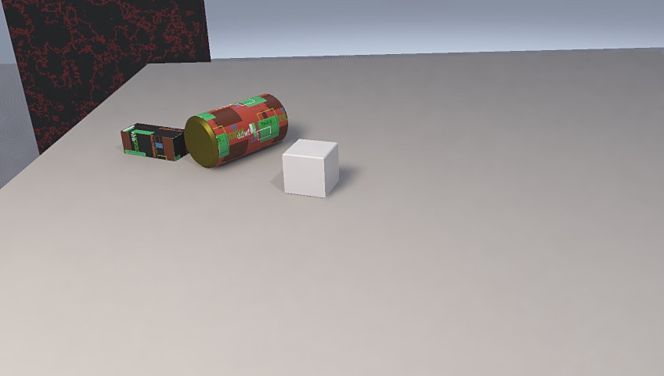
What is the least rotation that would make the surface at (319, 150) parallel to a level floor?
0°

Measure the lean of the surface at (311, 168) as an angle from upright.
0°

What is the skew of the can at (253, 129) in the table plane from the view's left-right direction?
48°

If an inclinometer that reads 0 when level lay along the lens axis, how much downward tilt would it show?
25°

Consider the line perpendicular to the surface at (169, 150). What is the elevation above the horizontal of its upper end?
1°

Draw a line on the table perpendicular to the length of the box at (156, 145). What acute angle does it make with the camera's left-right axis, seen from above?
65°

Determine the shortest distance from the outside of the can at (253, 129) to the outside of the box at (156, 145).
15 mm

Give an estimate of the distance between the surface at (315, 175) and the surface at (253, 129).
138 mm

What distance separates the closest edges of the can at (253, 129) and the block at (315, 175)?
80 mm

